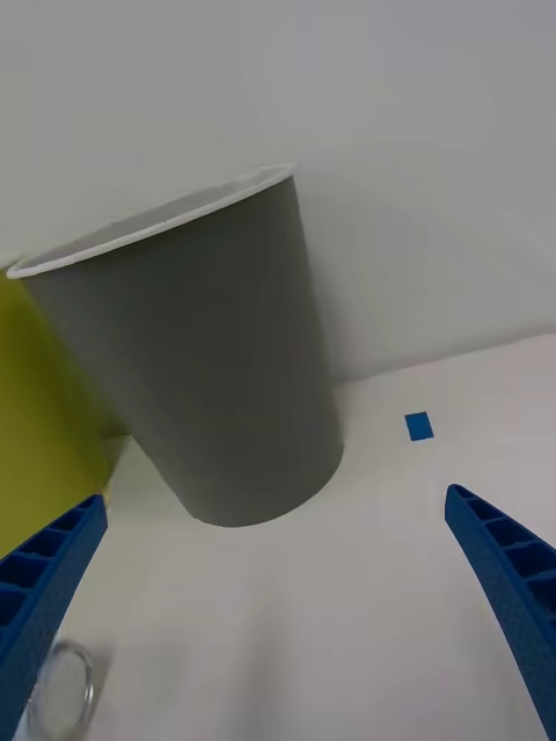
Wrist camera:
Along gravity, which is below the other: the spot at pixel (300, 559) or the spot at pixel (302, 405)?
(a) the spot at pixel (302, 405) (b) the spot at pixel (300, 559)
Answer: b
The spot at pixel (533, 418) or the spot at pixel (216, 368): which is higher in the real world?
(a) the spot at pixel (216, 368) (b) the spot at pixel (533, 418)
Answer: a
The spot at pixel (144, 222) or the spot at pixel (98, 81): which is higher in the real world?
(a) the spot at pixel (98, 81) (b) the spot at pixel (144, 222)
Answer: a
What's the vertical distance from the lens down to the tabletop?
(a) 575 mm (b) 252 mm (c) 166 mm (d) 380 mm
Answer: b
